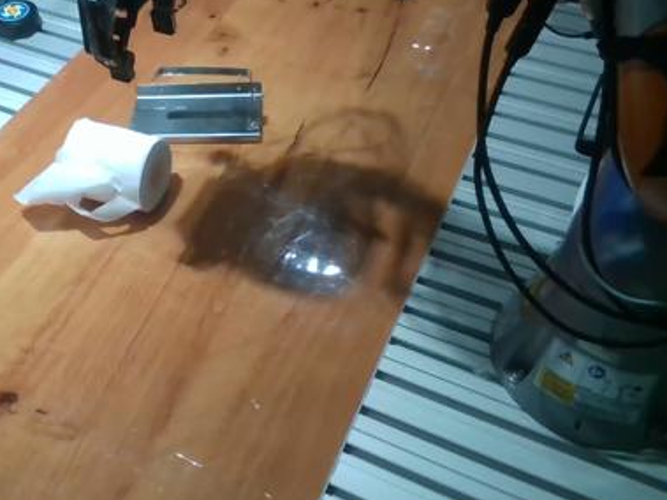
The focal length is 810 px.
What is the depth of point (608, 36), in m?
0.516
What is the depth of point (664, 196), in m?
0.512
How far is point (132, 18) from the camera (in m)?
0.767
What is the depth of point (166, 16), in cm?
85.0
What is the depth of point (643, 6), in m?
0.483
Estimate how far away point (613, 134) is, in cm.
53.0
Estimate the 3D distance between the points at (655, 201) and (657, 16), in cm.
11.7
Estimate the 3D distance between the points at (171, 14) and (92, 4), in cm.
13.4
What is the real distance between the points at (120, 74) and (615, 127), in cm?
46.2
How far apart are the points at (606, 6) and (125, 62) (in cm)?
44.5
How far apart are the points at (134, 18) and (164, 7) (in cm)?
8.1
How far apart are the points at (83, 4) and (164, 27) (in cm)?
14.4
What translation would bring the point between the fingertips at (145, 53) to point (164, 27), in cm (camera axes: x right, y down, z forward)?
1.8, -3.2, 2.1
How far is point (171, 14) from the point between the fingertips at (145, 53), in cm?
4.9
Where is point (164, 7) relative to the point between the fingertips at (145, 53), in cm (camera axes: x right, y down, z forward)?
2.0, -4.8, 0.2
